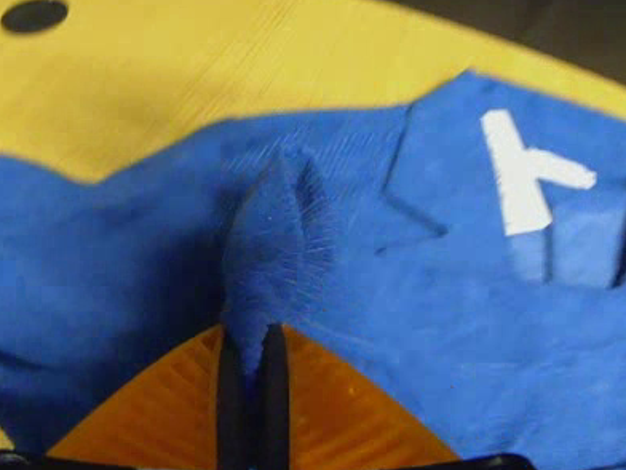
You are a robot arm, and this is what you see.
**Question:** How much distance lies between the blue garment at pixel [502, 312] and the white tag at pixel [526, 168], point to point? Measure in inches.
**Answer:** 4.1 inches

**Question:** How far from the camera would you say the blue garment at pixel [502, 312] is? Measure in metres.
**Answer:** 0.230 metres

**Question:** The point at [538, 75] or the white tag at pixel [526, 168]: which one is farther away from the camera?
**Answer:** The point at [538, 75]

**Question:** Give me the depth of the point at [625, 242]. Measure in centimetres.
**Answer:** 26.6 centimetres

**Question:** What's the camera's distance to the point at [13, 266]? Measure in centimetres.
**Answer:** 21.0 centimetres

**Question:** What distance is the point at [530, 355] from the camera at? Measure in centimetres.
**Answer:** 22.3 centimetres

